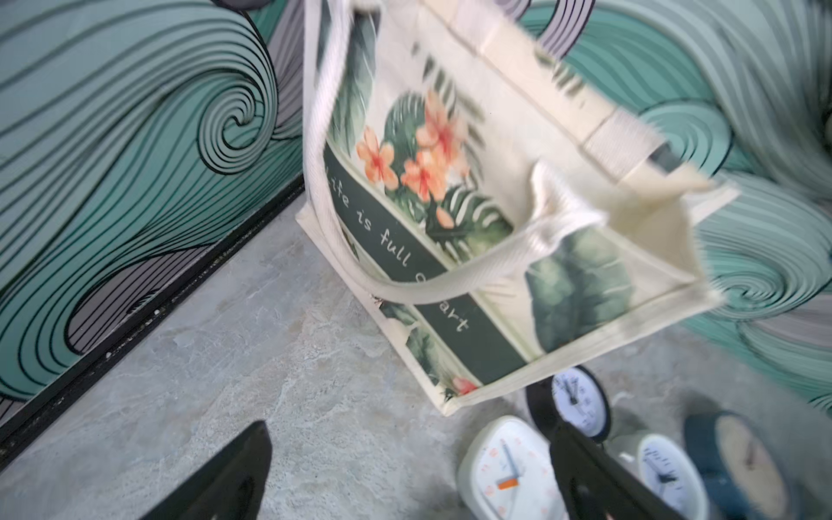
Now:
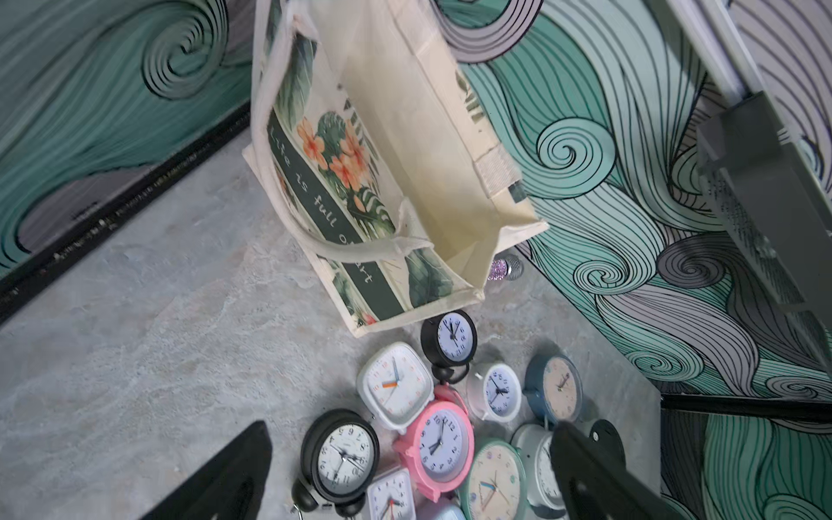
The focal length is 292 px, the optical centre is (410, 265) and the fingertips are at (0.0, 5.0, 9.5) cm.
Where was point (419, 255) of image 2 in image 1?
[562, 254]
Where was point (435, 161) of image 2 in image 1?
[530, 150]
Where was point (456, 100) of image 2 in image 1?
[540, 81]
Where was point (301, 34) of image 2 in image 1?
[359, 12]
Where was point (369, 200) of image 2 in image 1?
[462, 205]
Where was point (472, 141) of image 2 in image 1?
[573, 120]
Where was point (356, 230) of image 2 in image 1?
[439, 260]
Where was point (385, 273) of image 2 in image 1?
[488, 310]
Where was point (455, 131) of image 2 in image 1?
[544, 117]
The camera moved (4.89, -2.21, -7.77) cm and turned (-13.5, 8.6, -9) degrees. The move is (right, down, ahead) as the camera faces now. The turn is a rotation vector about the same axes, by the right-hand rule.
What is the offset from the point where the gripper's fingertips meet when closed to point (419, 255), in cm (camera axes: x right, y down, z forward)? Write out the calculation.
Match in image 1: (562, 254)
Lens distortion: small
With the camera's turn undone = (562, 254) rotated by (13.5, -8.6, 9) degrees = (518, 207)
Parallax in x = 518 - 419 = 99 px
Pixels from centre = 518 - 410 = 108 px
Depth = (focal length * move right - pixels from centre * move ahead) / parallax = (292 * 4.89 - 108 * (-7.77)) / 99 = (1427.88 - (-839.16)) / 99 = 2267.04 / 99 = 22.9 cm
Right of the camera = (x - centre x) * depth / focal length = (419 - 410) * 22.9 / 292 = 0.7 cm
Down from the camera = (y - centre y) * depth / focal length = (255 - 265) * 22.9 / 292 = -0.8 cm
Offset = (right, down, depth) - fingertips = (0.7, -0.8, 22.9) - (0.0, 5.0, 9.5) = (0.7, -5.8, 13.4) cm
Between the fingers? no
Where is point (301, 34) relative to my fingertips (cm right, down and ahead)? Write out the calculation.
Match in image 1: (359, 12)
Lens distortion: small
With the camera's turn undone = (359, 12) rotated by (13.5, -8.6, 9) degrees = (351, -168)
Parallax in y = -168 - 34 = -202 px
Pixels from centre = -168 - 265 = -433 px
Depth = (focal length * move down - pixels from centre * move ahead) / parallax = (292 * (-2.21) - (-433) * (-7.77)) / (-202) = (-645.32 - 3364.41) / (-202) = -4009.73 / (-202) = 19.9 cm
Right of the camera ~ -7.4 cm
Down from the camera ~ -14.8 cm
Offset = (right, down, depth) - fingertips = (-7.4, -14.8, 19.9) - (0.0, 5.0, 9.5) = (-7.4, -19.8, 10.4) cm
Between the fingers? no
